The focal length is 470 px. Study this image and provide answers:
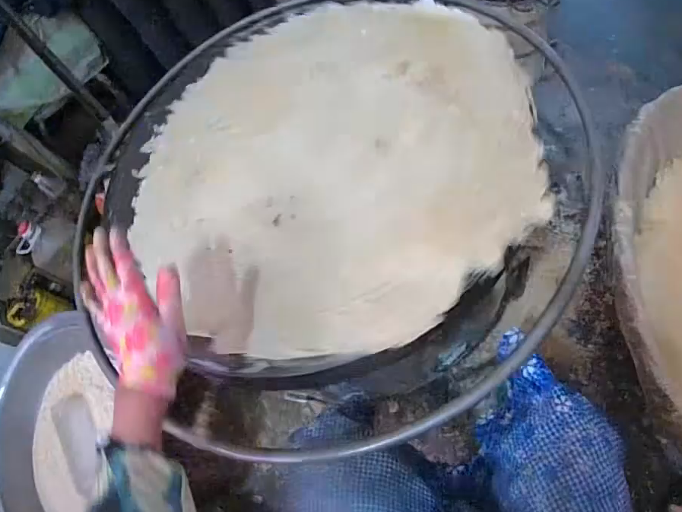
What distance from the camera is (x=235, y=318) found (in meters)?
0.526

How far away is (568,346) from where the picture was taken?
873mm

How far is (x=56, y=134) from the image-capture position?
3.919 feet

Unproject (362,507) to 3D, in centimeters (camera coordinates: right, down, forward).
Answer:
(2.2, 27.9, 46.8)

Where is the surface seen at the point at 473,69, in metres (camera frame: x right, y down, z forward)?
(0.172, -0.259, 0.581)

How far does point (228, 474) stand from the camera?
95.2cm

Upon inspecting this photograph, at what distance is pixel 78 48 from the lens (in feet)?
3.802

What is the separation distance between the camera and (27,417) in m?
0.850

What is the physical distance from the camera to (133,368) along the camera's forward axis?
0.380 meters

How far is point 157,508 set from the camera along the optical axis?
31.4 cm

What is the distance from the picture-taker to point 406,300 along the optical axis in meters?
0.475

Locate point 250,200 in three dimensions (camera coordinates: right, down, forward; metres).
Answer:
(-0.114, -0.072, 0.588)
